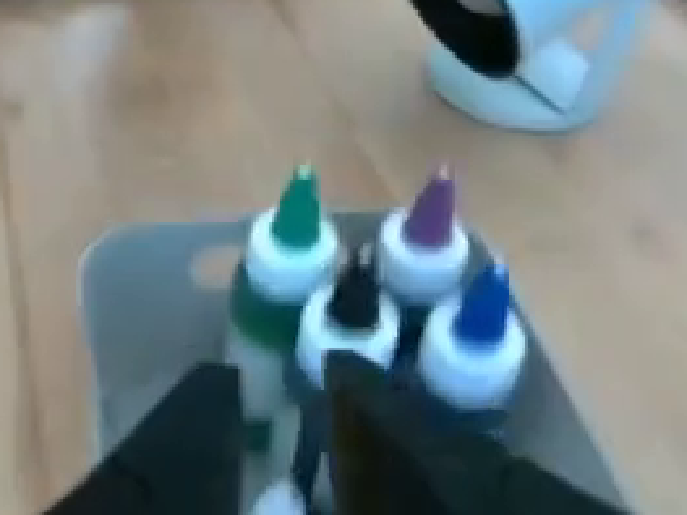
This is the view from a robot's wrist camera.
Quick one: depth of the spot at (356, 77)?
Roughly 513 mm
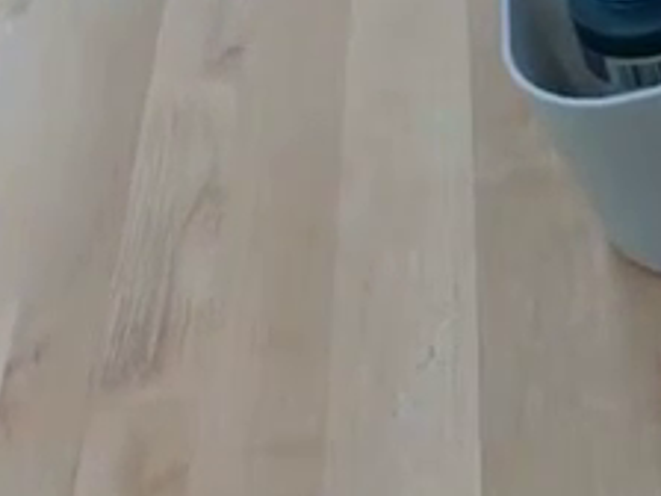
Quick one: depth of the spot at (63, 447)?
Roughly 336 mm
